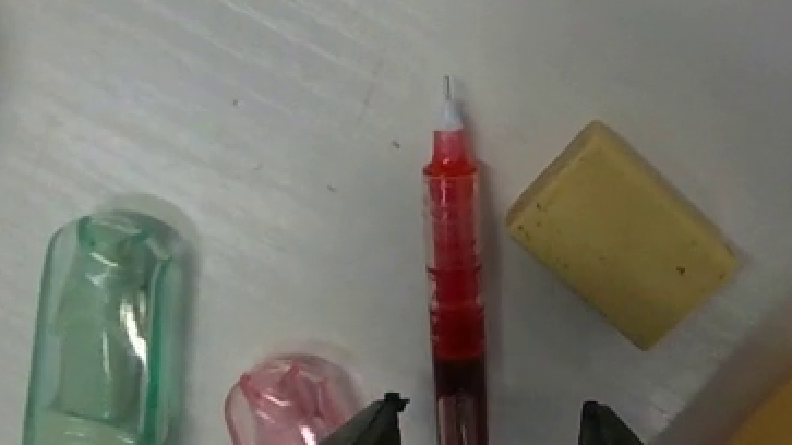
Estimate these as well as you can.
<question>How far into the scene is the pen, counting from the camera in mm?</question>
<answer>138 mm</answer>
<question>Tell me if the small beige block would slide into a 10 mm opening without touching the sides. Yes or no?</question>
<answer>no</answer>
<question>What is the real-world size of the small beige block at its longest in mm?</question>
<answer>33 mm</answer>
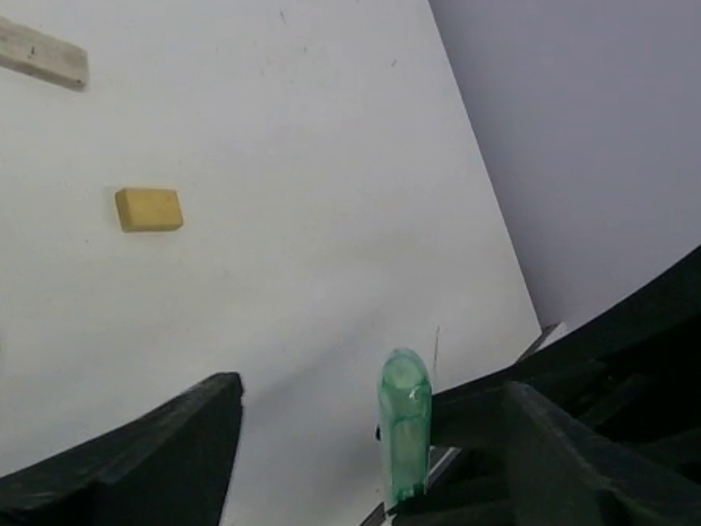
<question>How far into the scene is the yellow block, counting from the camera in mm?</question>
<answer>336 mm</answer>
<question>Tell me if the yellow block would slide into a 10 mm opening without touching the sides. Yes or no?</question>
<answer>no</answer>
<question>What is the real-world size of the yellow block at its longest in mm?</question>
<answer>34 mm</answer>
